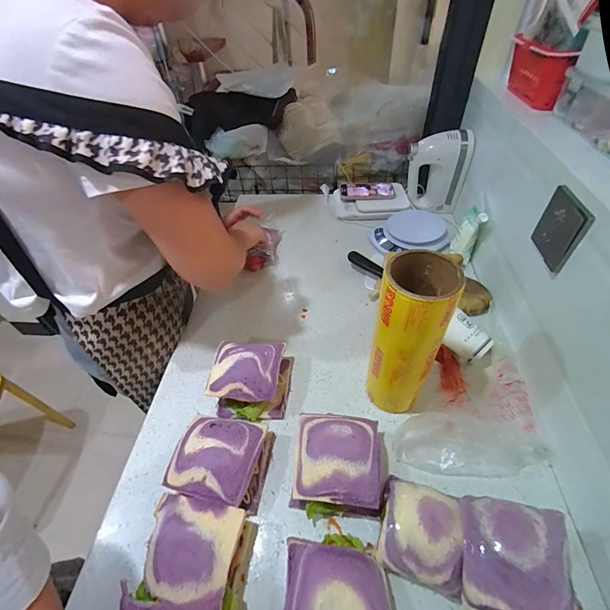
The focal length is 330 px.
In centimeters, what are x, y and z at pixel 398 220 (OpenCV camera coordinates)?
(23.5, -21.4, 83.5)

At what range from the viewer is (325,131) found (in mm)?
1045

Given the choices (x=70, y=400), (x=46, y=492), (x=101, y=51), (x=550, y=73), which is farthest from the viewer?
(x=70, y=400)

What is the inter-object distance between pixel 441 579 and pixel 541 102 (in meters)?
0.74

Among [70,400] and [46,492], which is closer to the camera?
[46,492]

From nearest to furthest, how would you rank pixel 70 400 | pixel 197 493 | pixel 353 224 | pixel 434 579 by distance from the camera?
pixel 434 579
pixel 197 493
pixel 353 224
pixel 70 400

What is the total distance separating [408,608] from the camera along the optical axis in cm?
37.8

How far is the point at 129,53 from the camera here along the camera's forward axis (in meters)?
0.34

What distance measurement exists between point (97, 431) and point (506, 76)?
5.779ft

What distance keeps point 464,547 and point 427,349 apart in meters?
0.22

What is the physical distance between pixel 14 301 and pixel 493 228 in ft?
2.83

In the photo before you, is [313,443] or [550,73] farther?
[550,73]

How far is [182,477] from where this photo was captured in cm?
43.4

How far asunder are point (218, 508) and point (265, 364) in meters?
0.20

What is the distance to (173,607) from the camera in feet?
1.14

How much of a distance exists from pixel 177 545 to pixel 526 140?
844 mm

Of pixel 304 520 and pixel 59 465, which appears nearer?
pixel 304 520

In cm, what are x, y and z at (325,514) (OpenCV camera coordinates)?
(2.6, 27.4, 43.4)

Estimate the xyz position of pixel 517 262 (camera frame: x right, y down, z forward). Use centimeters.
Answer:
(39.0, -7.8, 60.8)

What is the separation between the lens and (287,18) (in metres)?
1.64

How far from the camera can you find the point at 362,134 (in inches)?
39.41

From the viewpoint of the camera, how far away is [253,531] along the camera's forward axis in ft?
1.43

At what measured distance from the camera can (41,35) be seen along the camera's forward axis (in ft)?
1.02
